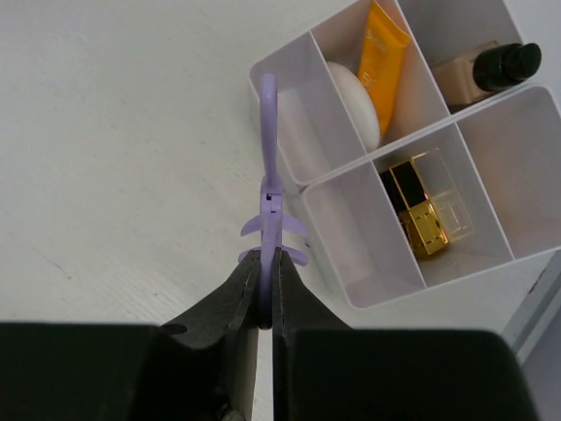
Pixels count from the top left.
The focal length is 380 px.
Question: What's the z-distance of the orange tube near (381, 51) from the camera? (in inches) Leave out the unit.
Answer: 9.7

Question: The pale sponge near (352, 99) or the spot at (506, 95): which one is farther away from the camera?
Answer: pale sponge near (352, 99)

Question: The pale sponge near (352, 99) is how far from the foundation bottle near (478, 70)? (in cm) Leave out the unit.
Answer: 7.6

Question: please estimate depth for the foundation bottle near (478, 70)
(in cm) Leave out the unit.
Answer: 21.8

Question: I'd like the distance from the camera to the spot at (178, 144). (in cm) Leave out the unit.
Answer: 33.2

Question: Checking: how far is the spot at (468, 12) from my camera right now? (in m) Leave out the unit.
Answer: 0.242

